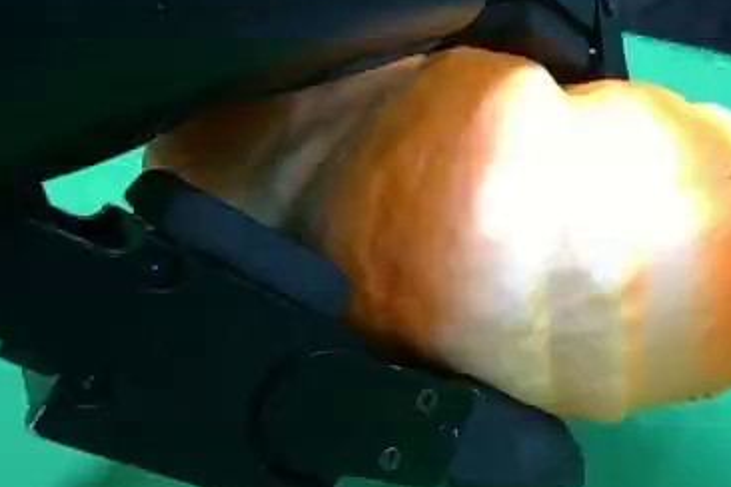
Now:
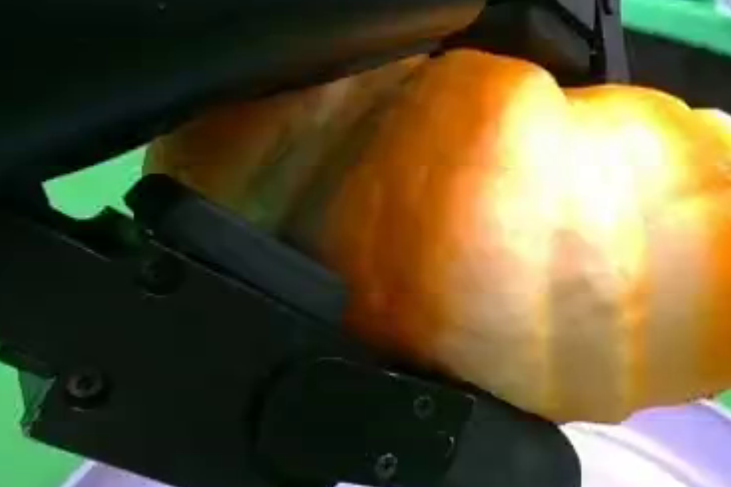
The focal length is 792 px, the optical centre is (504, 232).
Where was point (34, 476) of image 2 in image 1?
out of view
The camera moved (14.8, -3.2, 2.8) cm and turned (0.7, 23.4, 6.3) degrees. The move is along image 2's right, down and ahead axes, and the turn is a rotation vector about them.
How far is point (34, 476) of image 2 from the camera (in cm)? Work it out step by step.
In image 1: out of view, so can't triangulate
Depth ≈ 20.4 cm
